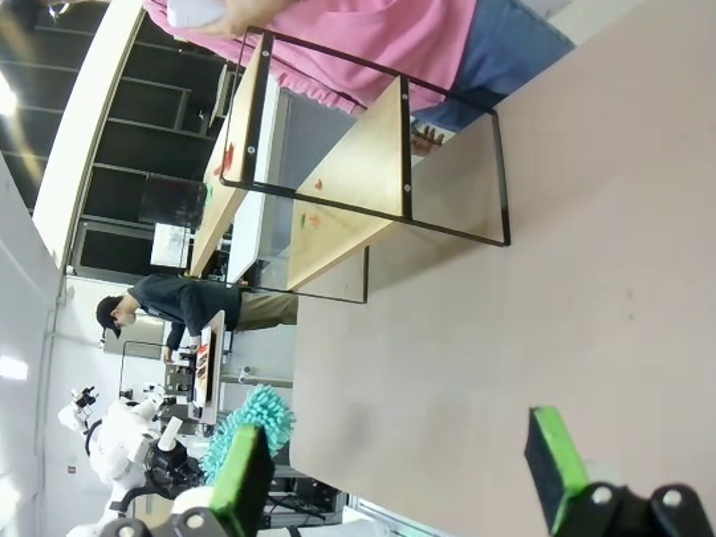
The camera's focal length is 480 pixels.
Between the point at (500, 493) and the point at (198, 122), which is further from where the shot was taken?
the point at (198, 122)
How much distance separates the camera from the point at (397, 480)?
around 70cm
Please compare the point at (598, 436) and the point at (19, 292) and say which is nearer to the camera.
the point at (598, 436)
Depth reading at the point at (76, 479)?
around 364cm
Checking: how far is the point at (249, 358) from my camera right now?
around 347cm
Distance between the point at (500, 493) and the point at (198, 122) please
around 514cm
